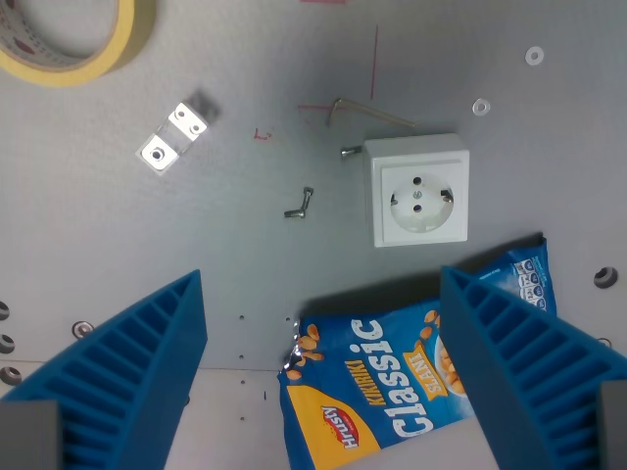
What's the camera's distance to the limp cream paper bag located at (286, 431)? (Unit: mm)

no limp cream paper bag in view

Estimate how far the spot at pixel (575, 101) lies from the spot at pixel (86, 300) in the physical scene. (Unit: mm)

381 millimetres

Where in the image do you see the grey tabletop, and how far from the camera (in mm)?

(245, 255), 446 millimetres

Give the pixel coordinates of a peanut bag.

(392, 392)

